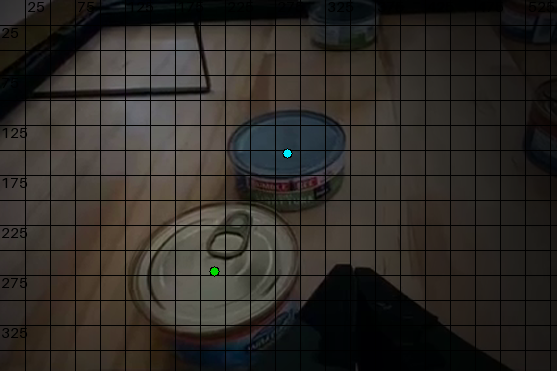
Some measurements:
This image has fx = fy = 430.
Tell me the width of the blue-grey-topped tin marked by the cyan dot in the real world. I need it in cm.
roughly 7.9 cm
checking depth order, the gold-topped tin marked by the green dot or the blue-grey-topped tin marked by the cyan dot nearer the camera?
The gold-topped tin is nearer.
